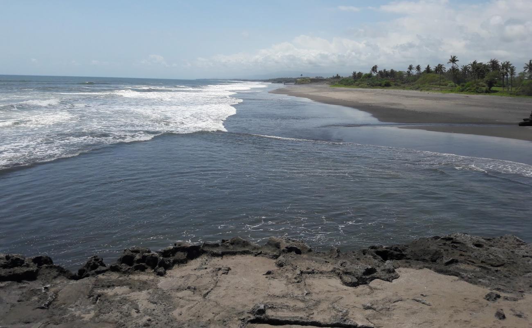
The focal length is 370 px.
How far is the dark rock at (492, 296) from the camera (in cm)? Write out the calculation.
Endpoints: (484, 296), (501, 296)
Actual span ~ 22.3 cm
Span in the image = 501 - 484 = 17 px
Distance from the camera = focal length * actual span / span in the image = 370 * 22.3 / 17 = 485.4 cm
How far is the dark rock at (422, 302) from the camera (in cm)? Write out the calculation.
Endpoints: (411, 298), (431, 305)
Actual span ~ 28.1 cm
Span in the image = sqrt((431 - 411)**2 + (305 - 298)**2) = 21 px
Distance from the camera = focal length * actual span / span in the image = 370 * 28.1 / 21 = 495.1 cm
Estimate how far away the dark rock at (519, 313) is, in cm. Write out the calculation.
Endpoints: (510, 310), (526, 315)
Actual span ~ 21.3 cm
Span in the image = sqrt((526 - 510)**2 + (315 - 310)**2) = 17 px
Distance from the camera = focal length * actual span / span in the image = 370 * 21.3 / 17 = 463.6 cm
